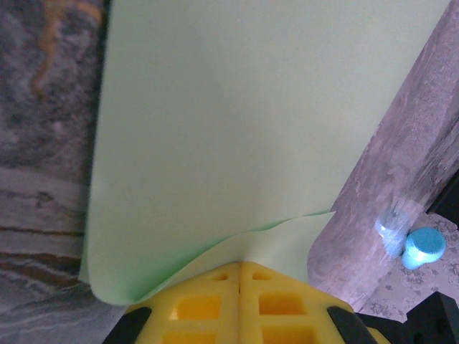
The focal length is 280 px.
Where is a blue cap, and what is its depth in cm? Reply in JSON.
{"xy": [426, 244], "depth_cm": 36.4}
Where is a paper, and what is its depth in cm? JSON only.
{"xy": [242, 107], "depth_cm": 5.5}
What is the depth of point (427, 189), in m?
0.29
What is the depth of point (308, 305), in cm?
6.3
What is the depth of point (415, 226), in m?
0.40
